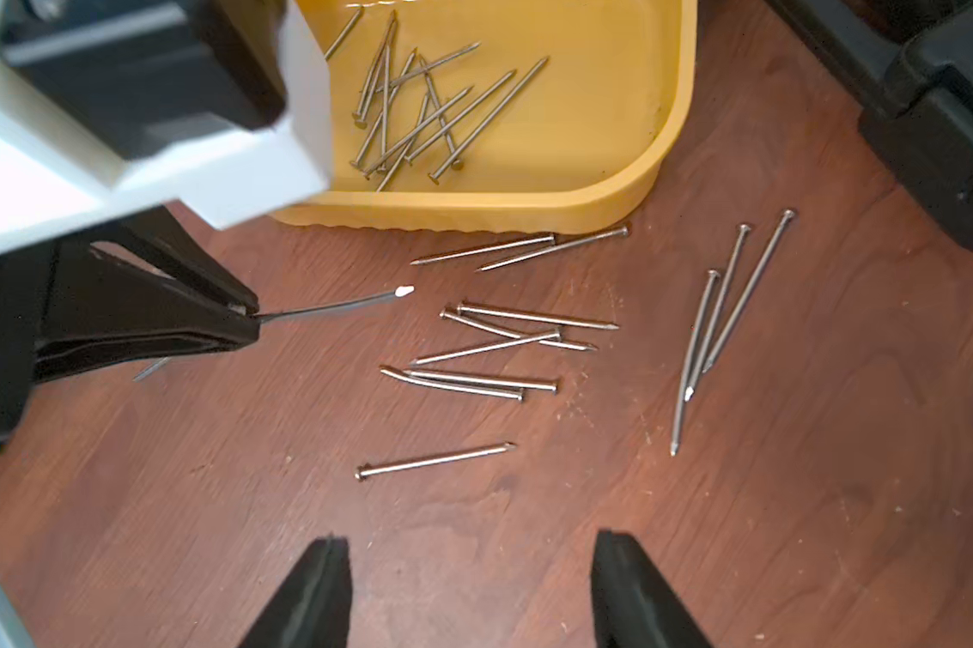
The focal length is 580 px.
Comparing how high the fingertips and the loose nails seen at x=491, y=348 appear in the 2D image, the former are lower.
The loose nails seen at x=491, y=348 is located 17.3 centimetres from the end effector's fingertips.
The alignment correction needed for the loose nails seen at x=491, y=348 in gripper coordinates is 0.6 centimetres right and 7.3 centimetres down.
